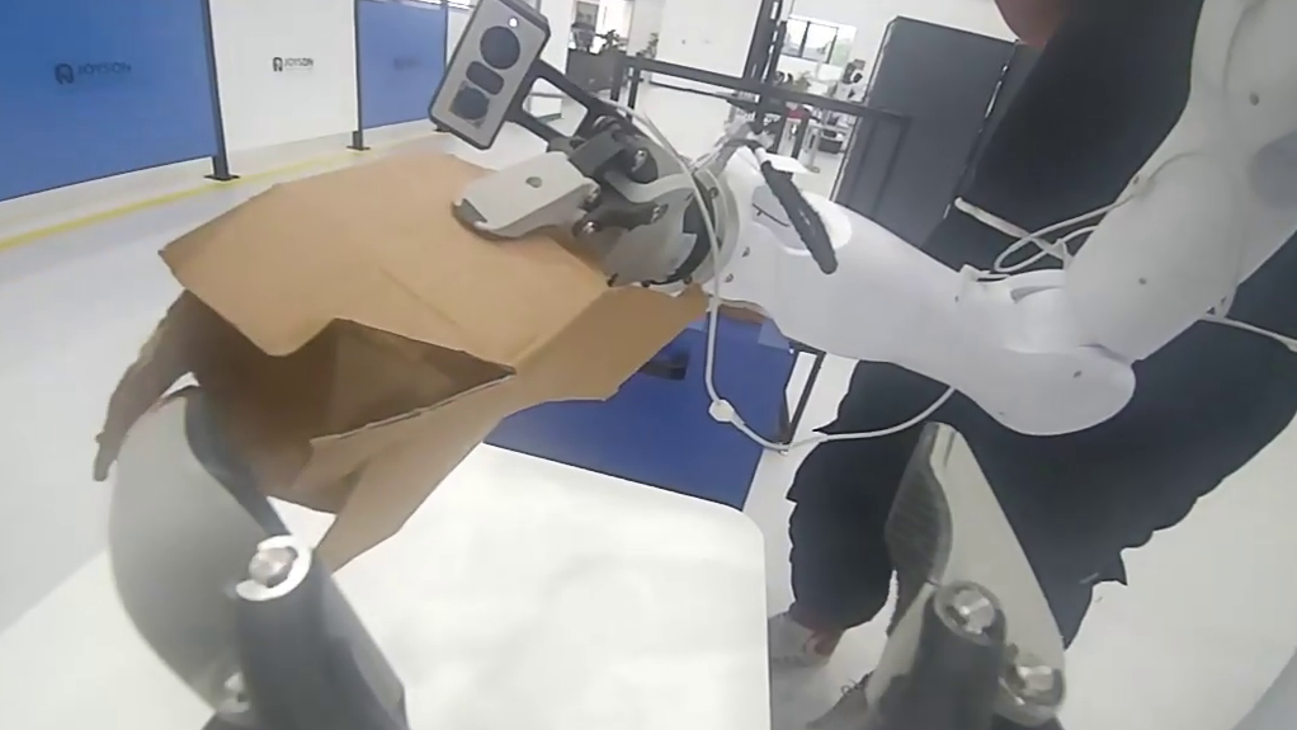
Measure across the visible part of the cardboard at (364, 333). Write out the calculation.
Real size ≈ 8.8 cm
Opposite edges: (272, 188), (451, 470)
Apparent size = sqrt((451 - 272)^2 + (470 - 188)^2) = 334 px
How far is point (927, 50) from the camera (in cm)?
363.1
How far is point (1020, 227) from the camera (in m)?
0.61
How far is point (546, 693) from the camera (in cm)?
48.5
